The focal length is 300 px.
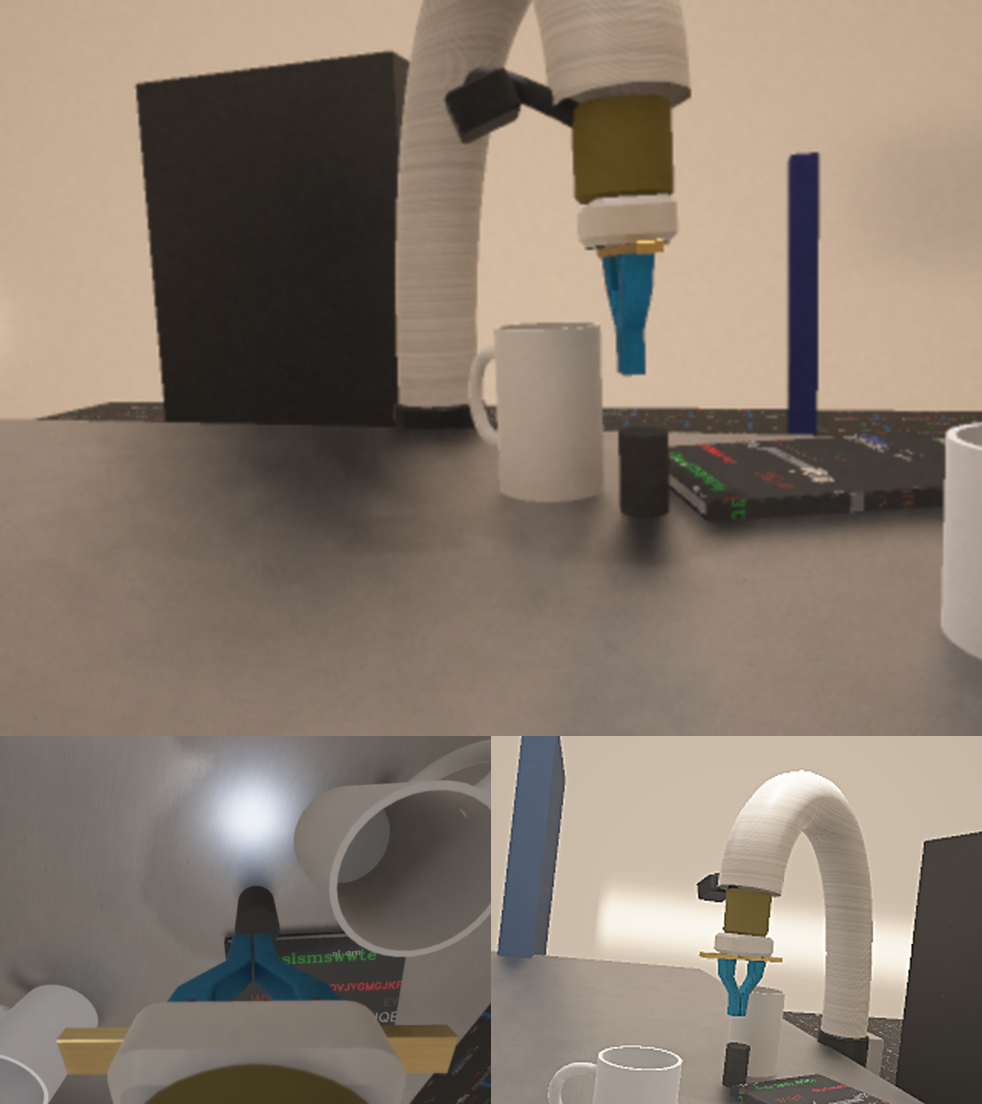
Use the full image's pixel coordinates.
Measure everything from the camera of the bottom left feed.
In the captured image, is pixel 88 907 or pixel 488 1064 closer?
pixel 88 907

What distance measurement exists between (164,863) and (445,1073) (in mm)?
1588

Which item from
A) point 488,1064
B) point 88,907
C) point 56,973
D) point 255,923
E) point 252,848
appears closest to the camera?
point 255,923

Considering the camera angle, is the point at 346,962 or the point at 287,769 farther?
the point at 346,962

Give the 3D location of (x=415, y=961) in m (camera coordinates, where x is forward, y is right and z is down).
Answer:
(0.253, 0.144, 0.035)

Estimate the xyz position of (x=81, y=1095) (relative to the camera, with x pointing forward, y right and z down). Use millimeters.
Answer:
(326, -179, 191)

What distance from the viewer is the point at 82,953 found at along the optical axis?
0.839 ft

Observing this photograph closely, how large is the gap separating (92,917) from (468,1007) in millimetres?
338

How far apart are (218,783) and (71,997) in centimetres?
21.8

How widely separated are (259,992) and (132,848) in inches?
6.02

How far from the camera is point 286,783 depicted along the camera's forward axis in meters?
0.201

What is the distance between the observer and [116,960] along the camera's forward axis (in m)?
0.258

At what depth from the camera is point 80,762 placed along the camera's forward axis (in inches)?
7.80

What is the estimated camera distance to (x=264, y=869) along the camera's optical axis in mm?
224

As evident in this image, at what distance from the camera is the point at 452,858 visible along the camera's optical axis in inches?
5.65

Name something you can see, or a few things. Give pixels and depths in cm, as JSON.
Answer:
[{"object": "cylinder", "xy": [257, 913], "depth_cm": 18.7}, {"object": "mug", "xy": [403, 856], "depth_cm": 18.8}]

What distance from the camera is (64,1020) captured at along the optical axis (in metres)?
0.245

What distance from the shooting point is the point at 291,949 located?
0.238m
